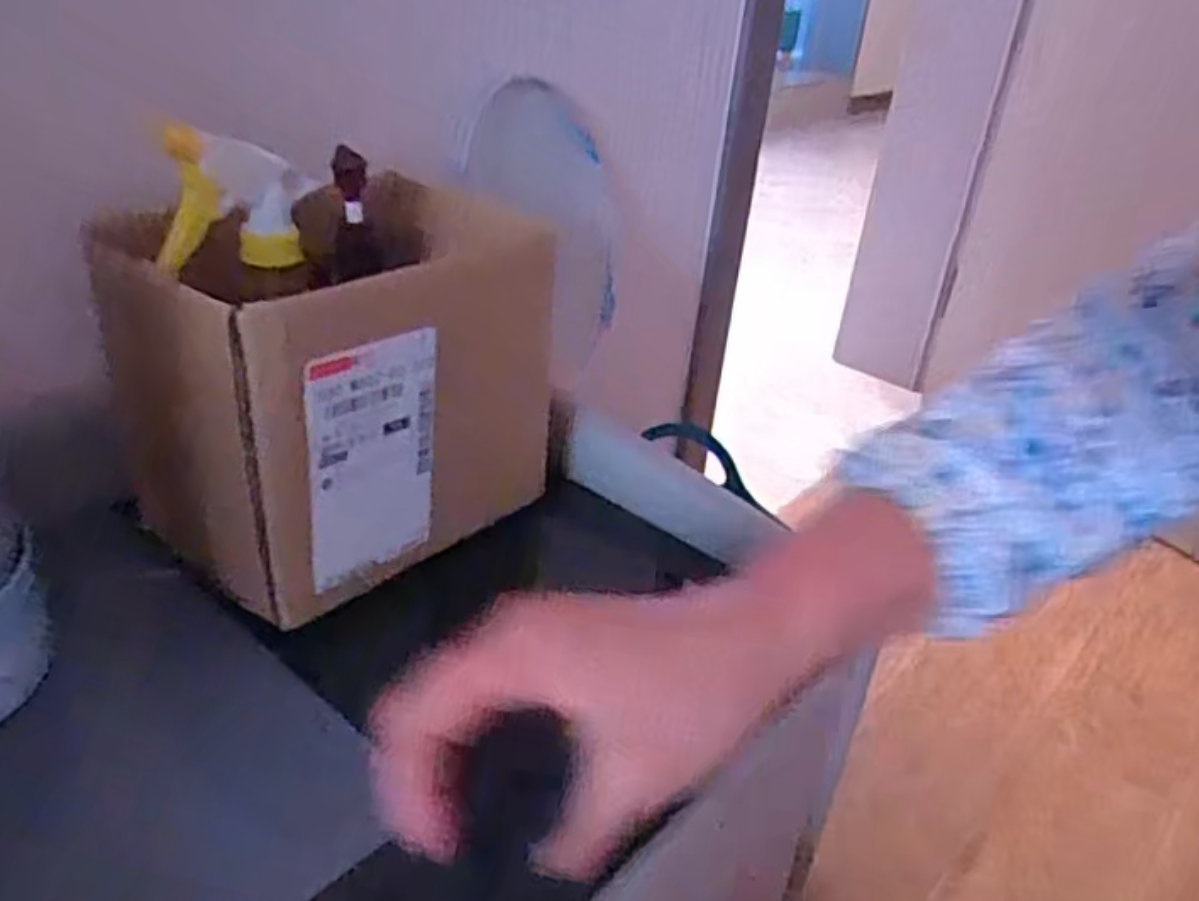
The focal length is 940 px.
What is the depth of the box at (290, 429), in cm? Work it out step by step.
Endpoints: (111, 387), (549, 387)
Actual size ≈ 24.9 cm
Size in the image = 549 - 111 = 438 px
Depth = focal length * actual size / size in the image = 940 * 24.9 / 438 = 53.4 cm
